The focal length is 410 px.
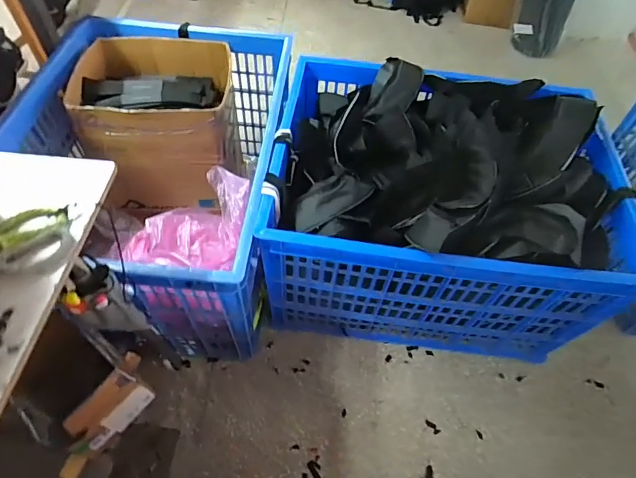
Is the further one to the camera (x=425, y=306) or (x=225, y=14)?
(x=225, y=14)

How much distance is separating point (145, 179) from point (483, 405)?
3.904 ft

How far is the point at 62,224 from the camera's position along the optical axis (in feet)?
1.847

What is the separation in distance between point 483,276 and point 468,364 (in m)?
0.417

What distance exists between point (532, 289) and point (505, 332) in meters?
0.247

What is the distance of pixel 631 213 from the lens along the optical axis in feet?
2.925

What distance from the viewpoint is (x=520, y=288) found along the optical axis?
873 mm

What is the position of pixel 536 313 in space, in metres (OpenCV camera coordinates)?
(0.519, 0.175, 0.981)

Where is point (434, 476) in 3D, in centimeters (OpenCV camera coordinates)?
(28.6, 58.4, 103.3)

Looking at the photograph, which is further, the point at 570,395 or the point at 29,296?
the point at 570,395

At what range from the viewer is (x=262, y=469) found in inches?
40.44

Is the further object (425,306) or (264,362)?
(264,362)

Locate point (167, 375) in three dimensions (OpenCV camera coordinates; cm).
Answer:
(-40.9, 37.1, 114.6)

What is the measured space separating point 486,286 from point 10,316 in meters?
0.827

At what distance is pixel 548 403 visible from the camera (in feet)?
3.974

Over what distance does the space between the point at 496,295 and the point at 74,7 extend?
51.37 inches

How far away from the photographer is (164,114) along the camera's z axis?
3.381 ft

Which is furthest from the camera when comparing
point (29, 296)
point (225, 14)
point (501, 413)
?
point (225, 14)

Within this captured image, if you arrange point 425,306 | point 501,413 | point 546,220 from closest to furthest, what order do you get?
point 546,220, point 425,306, point 501,413

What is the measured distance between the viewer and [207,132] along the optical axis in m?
1.091

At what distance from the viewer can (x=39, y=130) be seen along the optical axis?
1.064m

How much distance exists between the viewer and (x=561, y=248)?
78.0cm

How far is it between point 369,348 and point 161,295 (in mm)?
605
